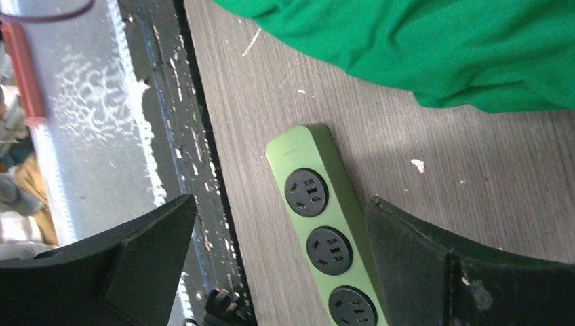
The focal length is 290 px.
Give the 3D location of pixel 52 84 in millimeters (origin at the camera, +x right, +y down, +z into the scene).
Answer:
(-433, -153, 542)

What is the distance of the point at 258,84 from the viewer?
264mm

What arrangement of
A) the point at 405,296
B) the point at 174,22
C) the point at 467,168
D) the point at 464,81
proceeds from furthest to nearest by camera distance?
the point at 174,22 > the point at 467,168 > the point at 464,81 > the point at 405,296

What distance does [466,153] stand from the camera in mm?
177

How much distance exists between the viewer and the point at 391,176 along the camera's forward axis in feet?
0.677

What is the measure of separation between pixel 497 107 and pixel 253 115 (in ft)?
0.609

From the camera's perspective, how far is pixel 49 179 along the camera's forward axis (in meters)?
0.629

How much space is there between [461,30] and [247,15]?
16.7 centimetres

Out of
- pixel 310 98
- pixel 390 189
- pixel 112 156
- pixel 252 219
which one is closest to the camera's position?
pixel 390 189

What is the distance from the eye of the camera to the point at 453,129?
0.179m

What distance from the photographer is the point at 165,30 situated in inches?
12.99

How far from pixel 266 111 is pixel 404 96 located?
0.386 ft

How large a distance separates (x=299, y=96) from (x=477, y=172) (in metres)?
0.137

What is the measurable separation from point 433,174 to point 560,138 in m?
0.064

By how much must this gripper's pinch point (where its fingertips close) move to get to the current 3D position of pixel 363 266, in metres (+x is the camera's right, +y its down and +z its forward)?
(0.057, 0.050, 0.049)

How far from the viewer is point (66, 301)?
64mm

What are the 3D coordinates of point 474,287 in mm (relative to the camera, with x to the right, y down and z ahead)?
(42, 26, 64)

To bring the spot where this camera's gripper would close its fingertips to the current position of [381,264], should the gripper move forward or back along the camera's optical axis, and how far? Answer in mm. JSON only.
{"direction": "back", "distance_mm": 24}

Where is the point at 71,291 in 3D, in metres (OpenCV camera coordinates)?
(-0.048, 0.028, 0.065)

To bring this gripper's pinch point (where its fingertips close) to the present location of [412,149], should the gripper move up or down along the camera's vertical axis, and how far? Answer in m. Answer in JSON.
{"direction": "up", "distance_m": 0.030}

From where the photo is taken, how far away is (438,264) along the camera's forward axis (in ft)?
0.259

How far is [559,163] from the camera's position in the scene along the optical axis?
0.153 meters

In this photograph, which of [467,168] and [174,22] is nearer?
[467,168]

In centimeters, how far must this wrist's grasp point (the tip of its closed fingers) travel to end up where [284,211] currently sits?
12.1

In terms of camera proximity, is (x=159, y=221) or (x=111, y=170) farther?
(x=111, y=170)

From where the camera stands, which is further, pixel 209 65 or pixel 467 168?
pixel 209 65

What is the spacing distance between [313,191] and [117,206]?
1.236 ft
